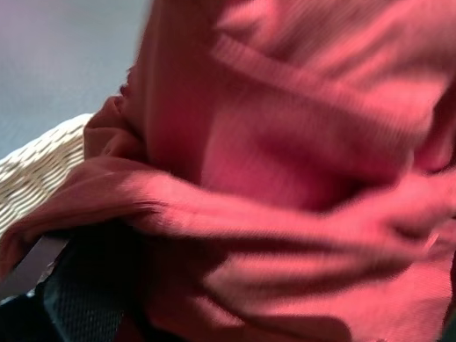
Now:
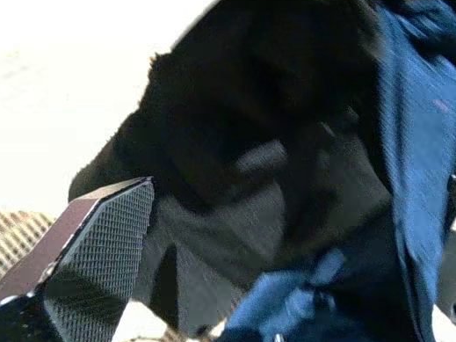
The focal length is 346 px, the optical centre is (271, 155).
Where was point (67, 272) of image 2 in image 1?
on the gripper
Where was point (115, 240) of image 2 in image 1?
on the gripper
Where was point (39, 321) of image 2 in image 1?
on the gripper
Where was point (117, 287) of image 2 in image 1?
on the gripper
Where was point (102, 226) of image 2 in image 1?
on the gripper
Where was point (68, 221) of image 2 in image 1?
on the gripper
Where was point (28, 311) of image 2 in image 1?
on the gripper
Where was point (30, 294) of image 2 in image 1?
on the gripper
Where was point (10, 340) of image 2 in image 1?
on the gripper
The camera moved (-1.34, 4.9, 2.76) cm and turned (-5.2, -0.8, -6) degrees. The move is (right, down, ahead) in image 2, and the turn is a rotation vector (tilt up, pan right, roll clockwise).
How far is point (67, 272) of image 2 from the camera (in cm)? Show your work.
Same point in image 1: it moves with the camera, so can't triangulate
Depth by eye ≈ 6.2 cm
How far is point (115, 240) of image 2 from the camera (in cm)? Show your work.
Same point in image 1: it moves with the camera, so can't triangulate
Depth by eye ≈ 8.2 cm
